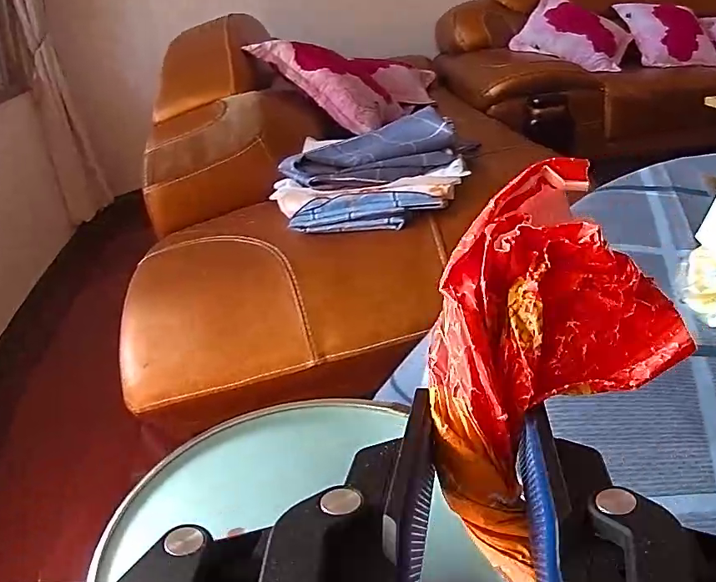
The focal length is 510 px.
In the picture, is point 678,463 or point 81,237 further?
point 81,237

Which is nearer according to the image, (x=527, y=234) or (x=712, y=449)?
(x=527, y=234)

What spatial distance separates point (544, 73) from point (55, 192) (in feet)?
7.383

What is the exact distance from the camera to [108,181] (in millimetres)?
2533

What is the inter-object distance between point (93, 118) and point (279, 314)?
219.1 cm

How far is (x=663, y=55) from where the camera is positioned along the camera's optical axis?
186.3 centimetres

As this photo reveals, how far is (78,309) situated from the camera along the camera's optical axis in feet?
6.144

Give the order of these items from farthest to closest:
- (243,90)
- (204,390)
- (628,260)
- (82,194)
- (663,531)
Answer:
(82,194) > (243,90) > (204,390) > (628,260) > (663,531)

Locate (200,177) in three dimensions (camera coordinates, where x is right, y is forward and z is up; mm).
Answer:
(-374, 1143, 255)

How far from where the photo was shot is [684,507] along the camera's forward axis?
15.9 cm

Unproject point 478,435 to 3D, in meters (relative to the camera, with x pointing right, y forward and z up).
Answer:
(0.024, 0.101, -0.030)

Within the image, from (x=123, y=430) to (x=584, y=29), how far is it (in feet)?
7.444

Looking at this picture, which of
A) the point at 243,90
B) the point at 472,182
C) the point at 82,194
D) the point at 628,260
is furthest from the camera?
the point at 82,194

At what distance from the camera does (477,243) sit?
0.355ft

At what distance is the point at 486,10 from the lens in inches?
83.46

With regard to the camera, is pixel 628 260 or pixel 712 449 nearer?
pixel 628 260

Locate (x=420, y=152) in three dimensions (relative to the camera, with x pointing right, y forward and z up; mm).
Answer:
(124, 1043, 288)

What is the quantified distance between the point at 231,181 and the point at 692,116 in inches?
69.25

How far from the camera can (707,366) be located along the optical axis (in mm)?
221

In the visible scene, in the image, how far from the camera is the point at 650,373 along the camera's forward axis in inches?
3.90

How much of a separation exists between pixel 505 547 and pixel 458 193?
0.910 metres

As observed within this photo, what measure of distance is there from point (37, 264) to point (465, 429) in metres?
2.367

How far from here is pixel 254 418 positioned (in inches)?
11.11
